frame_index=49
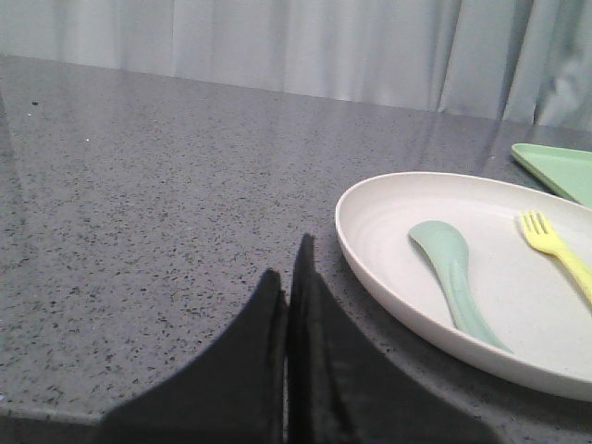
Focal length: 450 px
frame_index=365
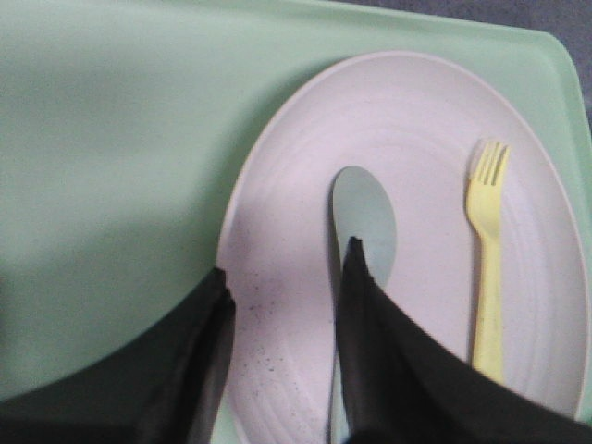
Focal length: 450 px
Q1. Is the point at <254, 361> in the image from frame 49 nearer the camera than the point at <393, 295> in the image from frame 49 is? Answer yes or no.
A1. yes

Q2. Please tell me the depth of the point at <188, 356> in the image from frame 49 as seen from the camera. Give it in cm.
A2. 21.6

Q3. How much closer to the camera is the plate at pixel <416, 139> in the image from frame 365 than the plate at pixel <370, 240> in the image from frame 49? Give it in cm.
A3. 7.9

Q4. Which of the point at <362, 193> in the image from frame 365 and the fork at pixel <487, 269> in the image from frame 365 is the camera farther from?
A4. fork at pixel <487, 269> in the image from frame 365

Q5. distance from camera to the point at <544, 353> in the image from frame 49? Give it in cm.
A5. 24.0

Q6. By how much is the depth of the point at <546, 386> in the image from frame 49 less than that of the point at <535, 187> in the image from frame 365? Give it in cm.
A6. 6.8

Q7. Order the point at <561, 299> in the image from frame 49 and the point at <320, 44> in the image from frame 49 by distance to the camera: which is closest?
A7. point at <561, 299> in the image from frame 49

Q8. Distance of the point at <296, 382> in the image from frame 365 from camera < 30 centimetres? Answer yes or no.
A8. yes

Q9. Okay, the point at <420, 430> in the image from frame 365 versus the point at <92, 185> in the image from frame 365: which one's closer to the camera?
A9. point at <420, 430> in the image from frame 365

